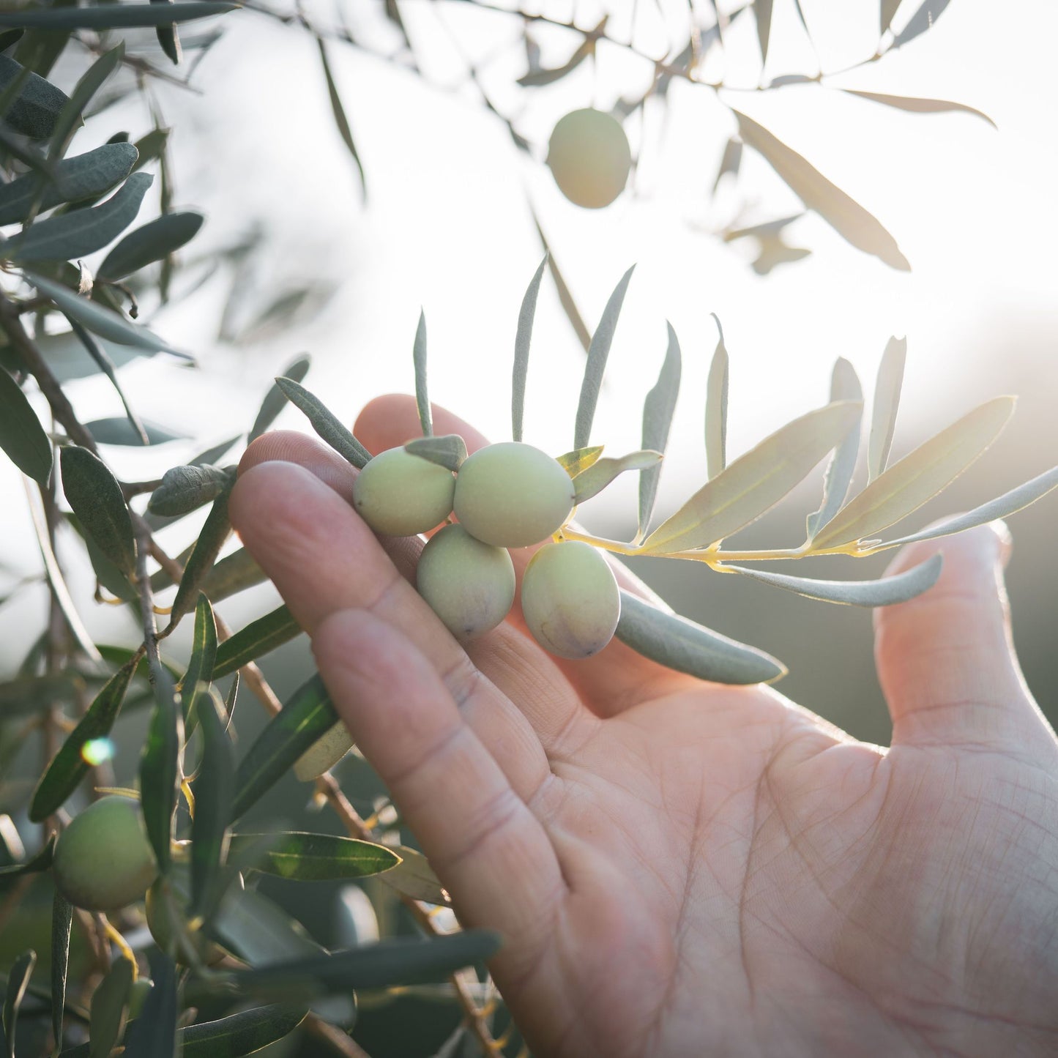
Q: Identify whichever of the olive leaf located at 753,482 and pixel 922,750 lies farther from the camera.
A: Pixel 922,750
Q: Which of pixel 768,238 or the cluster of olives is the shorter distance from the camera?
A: The cluster of olives
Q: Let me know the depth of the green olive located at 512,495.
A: 20.1 centimetres
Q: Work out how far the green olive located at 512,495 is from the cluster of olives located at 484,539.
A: 1.4 centimetres
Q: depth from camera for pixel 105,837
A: 20.7 centimetres
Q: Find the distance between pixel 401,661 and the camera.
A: 21.1 centimetres
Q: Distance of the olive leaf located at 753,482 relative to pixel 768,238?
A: 11.2 centimetres
